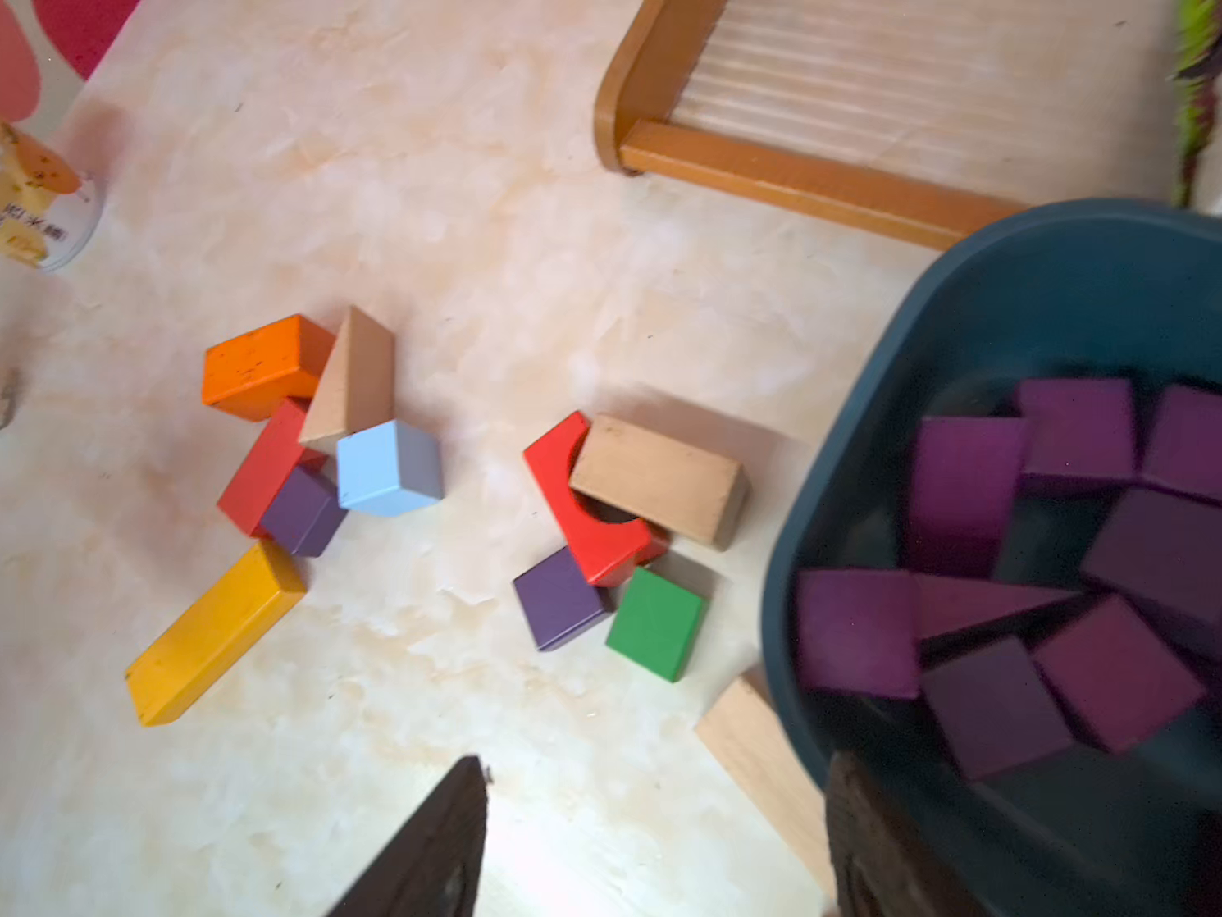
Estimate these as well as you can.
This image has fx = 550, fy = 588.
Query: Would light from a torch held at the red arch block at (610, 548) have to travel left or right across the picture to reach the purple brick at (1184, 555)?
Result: right
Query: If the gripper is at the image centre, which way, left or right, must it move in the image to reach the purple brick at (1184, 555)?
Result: right
